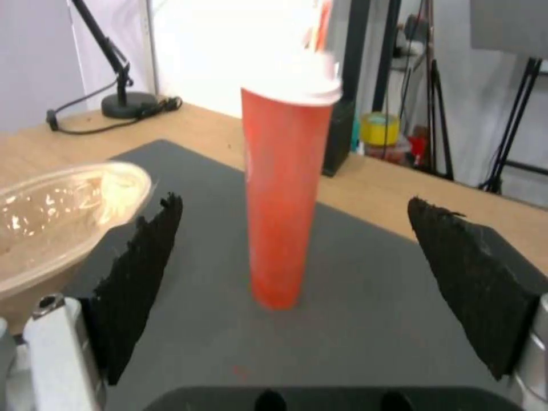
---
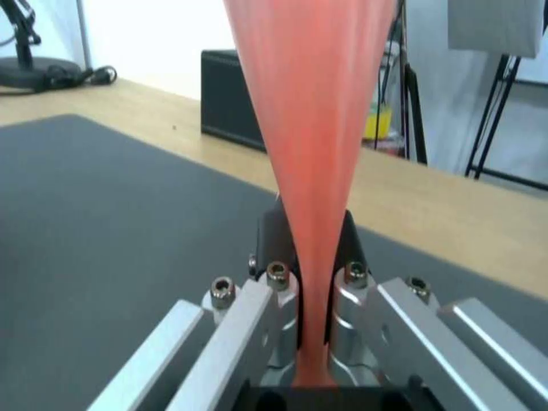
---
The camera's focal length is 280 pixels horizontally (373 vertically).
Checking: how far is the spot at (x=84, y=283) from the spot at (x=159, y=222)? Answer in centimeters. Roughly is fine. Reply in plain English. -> 7 centimeters or so.
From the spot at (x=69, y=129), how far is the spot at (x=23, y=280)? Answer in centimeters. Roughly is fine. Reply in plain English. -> It comes to 26 centimeters.
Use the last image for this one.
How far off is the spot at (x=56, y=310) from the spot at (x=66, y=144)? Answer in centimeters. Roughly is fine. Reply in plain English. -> About 24 centimeters apart.
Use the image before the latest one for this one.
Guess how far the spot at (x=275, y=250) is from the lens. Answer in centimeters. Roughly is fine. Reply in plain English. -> About 25 centimeters from the camera.
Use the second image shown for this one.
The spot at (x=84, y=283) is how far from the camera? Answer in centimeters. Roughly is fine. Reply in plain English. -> Approximately 18 centimeters.
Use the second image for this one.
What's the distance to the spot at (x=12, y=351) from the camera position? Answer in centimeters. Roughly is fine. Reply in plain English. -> Maybe 15 centimeters.
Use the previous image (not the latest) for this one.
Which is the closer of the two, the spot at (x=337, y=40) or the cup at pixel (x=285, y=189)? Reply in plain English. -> That would be the cup at pixel (x=285, y=189).
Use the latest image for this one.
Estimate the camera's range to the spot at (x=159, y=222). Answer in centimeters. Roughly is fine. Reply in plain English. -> It's 24 centimeters away.
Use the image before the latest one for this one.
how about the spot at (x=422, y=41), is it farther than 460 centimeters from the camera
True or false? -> False.
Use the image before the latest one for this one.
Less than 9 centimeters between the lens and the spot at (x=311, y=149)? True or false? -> False.
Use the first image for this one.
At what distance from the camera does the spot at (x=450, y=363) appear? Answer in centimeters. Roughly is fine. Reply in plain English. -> That's 27 centimeters.
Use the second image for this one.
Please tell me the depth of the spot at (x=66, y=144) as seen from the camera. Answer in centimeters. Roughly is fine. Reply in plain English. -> I'd estimate 34 centimeters.
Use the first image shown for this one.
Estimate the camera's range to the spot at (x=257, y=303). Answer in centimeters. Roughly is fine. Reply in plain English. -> 31 centimeters, roughly.
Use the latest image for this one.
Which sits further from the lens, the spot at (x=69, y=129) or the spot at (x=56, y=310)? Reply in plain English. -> the spot at (x=69, y=129)
